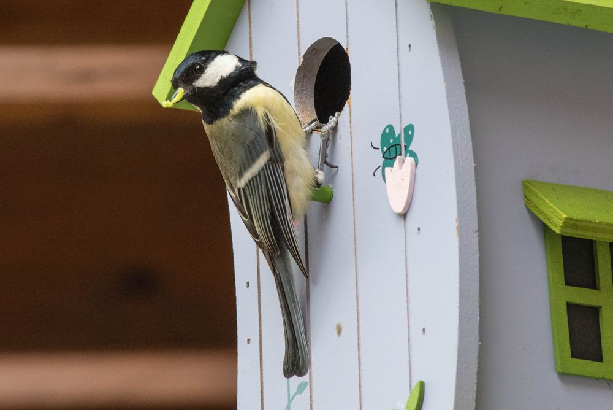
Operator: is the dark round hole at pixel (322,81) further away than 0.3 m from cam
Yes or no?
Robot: yes
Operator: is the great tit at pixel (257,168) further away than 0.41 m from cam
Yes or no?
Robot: yes
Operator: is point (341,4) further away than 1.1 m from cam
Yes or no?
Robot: no
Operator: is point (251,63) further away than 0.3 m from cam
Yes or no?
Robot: yes
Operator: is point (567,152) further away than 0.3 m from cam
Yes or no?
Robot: yes
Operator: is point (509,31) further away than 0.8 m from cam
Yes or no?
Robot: no
